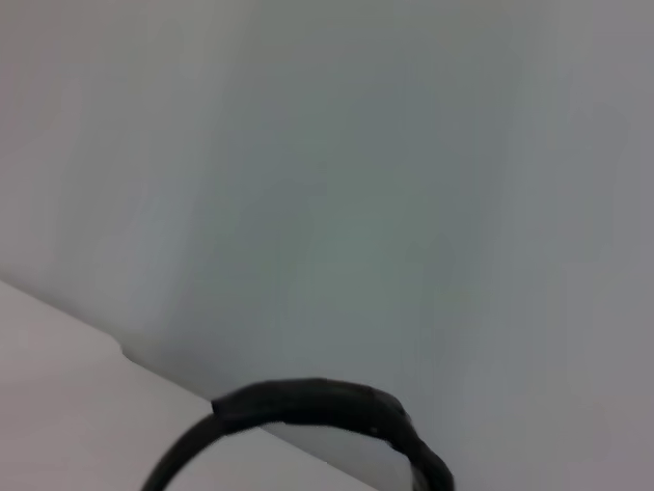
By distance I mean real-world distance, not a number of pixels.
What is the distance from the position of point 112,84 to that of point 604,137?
46.4 centimetres

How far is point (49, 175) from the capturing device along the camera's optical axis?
0.683 meters

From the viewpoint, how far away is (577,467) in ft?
1.338

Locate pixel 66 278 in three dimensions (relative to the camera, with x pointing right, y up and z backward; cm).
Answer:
(-27.5, -3.5, -67.3)

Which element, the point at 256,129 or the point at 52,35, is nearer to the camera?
the point at 256,129

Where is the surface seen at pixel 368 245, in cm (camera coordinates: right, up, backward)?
(3.2, 0.0, -48.9)

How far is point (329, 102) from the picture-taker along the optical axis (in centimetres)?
50.5

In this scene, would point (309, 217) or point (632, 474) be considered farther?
point (309, 217)

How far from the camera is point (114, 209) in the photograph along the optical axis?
25.04 inches

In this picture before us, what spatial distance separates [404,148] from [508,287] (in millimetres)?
127

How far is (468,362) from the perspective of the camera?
1.469 ft

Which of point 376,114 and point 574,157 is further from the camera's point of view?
point 376,114

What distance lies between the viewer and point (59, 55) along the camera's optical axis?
66.9cm

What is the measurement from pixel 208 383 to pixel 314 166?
0.727 feet

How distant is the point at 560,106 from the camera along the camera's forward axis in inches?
15.90

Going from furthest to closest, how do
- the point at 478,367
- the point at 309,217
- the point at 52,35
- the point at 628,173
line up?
the point at 52,35 → the point at 309,217 → the point at 478,367 → the point at 628,173

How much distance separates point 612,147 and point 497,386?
17.5 cm

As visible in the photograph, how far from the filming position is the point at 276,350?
536mm

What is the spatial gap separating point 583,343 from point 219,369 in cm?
31.2

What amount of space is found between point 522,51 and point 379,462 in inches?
12.31

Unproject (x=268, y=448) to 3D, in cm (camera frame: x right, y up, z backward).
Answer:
(-4.4, -15.3, -47.4)

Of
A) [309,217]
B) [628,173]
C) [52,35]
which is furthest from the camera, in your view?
[52,35]

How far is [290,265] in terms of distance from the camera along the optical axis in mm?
528
